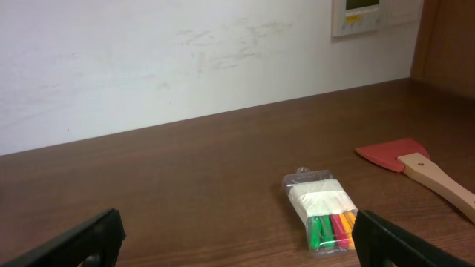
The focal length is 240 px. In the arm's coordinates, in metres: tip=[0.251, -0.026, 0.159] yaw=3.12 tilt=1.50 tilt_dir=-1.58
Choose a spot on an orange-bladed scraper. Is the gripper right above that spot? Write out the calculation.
Orange-bladed scraper: at (399, 155)
Going straight down, the gripper lands: below the picture
Offset right in the picture ≈ 0.228 m
Offset up in the picture ≈ 0.240 m
Picture right, in the arm's axes = (cos(yaw), sin(yaw)) = (cos(3.12), sin(3.12)) = (-1.000, 0.022)
Picture up, in the arm's axes = (-sin(yaw), cos(yaw)) = (-0.022, -1.000)
Move = offset right * picture right + offset up * picture up = 0.228 * (-1.000, 0.022) + 0.240 * (-0.022, -1.000) = (-0.233, -0.235) m
Target = tip + move = (0.251, -0.026) + (-0.233, -0.235) = (0.018, -0.261) m
Length of the move = sqrt((-0.233)^2 + (-0.235)^2) = 0.331 m
Lined up (within 0.02 m)? 0.331 >= 0.02, so no
